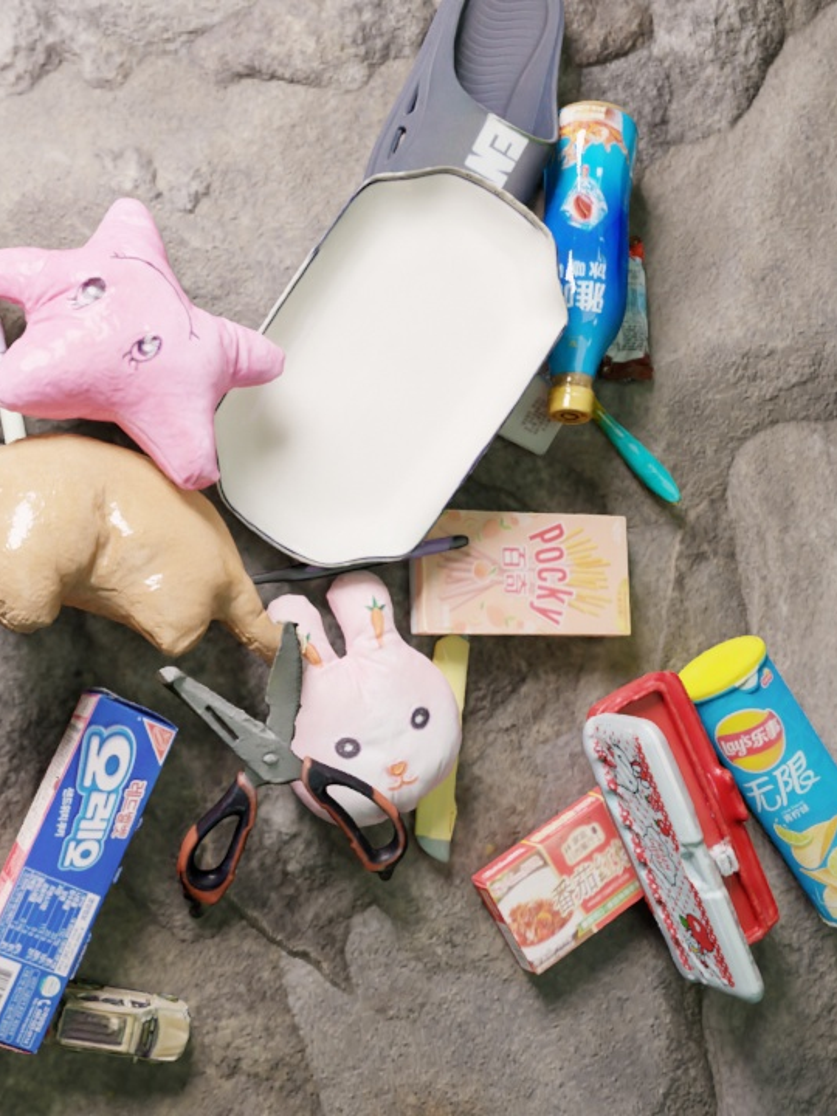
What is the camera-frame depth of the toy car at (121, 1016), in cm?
86.2
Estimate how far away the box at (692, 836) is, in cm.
93.8
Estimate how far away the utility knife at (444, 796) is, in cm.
95.2
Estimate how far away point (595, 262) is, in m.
0.93
